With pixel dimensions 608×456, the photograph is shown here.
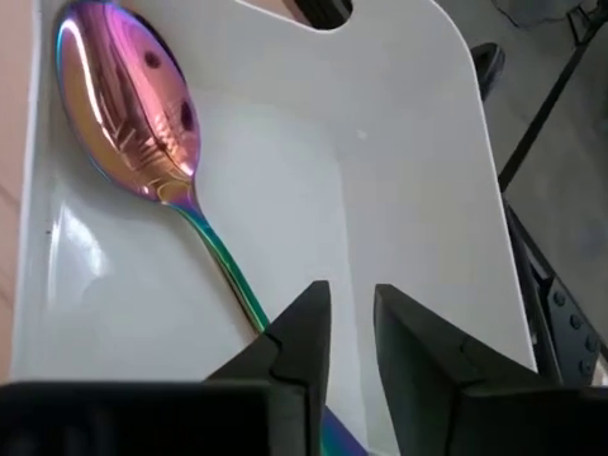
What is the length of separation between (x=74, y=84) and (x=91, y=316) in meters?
0.074

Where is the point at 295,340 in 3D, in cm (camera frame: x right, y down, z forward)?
(-0.1, 2.0, 7.2)

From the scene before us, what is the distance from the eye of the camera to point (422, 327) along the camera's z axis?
3.02 inches

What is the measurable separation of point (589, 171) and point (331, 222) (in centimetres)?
287.4

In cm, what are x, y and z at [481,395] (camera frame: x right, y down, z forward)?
(2.3, 2.2, 5.2)

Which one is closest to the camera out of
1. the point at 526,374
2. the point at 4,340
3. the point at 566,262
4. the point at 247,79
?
the point at 526,374

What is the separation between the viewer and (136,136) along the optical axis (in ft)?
0.441

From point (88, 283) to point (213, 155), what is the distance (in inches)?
2.78

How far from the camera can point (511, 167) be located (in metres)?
1.982

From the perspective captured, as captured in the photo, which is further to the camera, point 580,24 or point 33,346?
point 580,24

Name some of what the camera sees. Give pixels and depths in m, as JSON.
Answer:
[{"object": "shallow white plastic tray", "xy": [417, 166], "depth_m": 0.163}, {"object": "iridescent rainbow metal spoon", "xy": [139, 107], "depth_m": 0.133}]

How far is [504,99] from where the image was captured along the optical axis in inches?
83.55

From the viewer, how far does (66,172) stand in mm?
146

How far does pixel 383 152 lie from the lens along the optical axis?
0.587 ft

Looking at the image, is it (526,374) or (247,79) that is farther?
(247,79)

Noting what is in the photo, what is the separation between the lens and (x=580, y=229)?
221.4 centimetres

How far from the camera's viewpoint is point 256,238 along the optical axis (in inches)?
6.97

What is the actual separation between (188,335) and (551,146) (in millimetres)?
2615
